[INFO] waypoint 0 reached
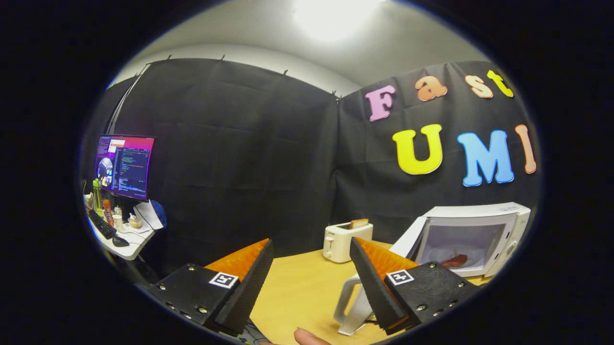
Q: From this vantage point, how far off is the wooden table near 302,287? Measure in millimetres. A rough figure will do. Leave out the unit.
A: 352
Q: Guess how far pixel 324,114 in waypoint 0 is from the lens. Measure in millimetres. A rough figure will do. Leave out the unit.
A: 1166
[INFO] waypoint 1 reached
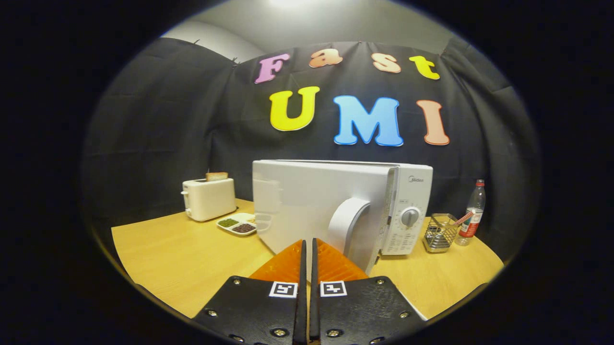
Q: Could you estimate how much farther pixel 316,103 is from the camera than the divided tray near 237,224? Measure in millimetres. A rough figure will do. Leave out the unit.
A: 292
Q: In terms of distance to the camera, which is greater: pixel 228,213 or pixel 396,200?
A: pixel 228,213
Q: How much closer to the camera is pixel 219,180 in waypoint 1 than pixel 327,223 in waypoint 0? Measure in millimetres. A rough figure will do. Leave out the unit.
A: 490
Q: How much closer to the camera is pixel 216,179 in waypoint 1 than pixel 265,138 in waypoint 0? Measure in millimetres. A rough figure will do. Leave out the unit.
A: 350
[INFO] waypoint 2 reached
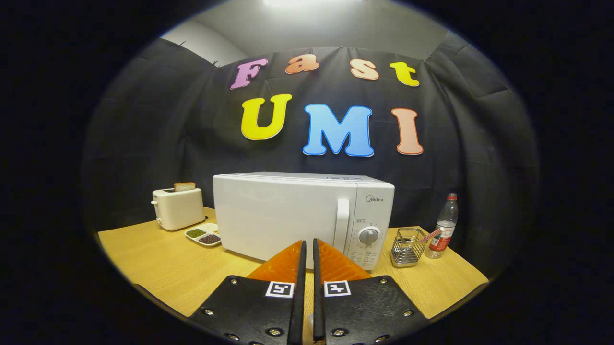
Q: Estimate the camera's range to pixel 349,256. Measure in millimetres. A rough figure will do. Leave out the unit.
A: 281
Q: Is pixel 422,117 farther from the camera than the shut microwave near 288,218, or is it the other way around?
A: pixel 422,117
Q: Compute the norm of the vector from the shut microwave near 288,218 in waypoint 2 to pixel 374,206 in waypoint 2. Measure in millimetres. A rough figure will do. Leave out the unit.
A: 163
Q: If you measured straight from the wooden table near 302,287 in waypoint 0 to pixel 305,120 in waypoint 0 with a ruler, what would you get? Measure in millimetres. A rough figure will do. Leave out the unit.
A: 1099
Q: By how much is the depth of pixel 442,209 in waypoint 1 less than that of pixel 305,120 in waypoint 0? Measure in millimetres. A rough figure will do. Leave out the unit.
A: 476
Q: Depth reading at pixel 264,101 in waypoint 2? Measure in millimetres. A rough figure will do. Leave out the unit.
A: 774
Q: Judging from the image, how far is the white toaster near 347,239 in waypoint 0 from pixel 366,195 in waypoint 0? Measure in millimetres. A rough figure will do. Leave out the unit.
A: 491
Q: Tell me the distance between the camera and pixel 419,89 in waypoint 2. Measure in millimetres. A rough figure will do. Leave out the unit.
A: 654
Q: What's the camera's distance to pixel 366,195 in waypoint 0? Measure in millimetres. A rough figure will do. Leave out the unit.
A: 939
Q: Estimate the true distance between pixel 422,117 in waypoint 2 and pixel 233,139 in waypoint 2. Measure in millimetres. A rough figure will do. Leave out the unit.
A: 1076
